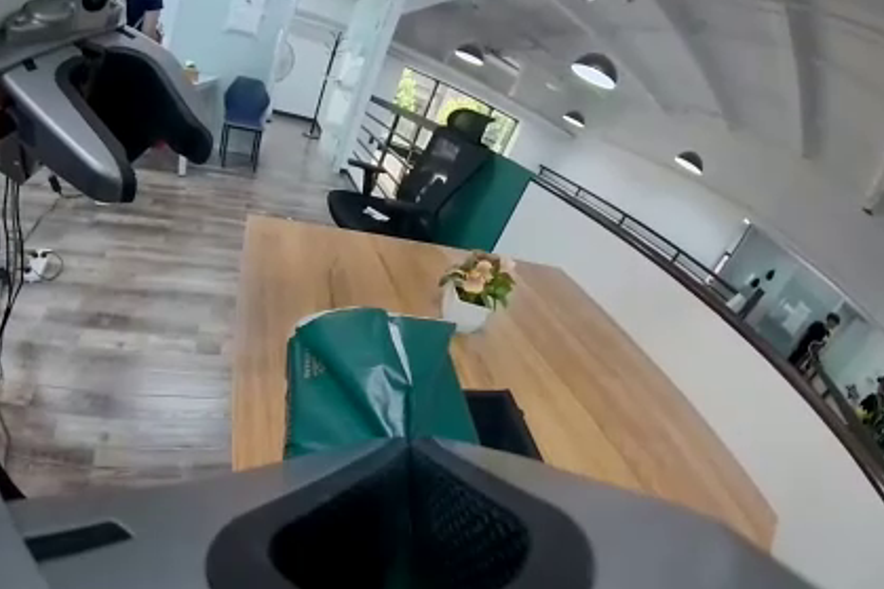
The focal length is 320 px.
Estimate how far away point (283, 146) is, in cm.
383.0
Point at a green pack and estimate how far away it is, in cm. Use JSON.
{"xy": [351, 378], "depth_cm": 12.7}
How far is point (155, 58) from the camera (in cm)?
13.7
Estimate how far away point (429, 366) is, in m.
0.14
